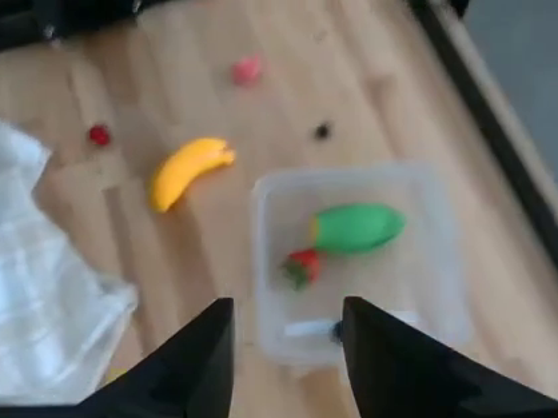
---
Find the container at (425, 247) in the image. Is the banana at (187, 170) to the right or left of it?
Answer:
Left.
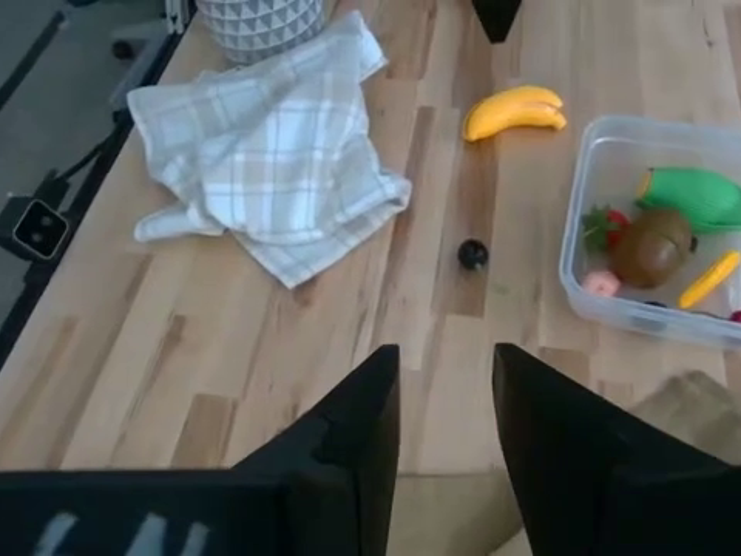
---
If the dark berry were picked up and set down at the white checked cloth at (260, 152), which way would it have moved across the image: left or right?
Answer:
Left.
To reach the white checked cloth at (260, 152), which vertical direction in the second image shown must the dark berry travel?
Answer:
Up.
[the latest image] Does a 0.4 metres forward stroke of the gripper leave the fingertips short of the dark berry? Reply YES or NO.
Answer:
NO.
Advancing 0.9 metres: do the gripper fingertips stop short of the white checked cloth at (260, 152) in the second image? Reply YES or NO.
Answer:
NO.
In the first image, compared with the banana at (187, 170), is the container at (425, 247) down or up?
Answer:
Down.
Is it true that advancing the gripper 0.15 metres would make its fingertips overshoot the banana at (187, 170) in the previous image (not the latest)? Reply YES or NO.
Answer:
NO.
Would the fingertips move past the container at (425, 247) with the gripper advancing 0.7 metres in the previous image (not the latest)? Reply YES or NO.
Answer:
YES.
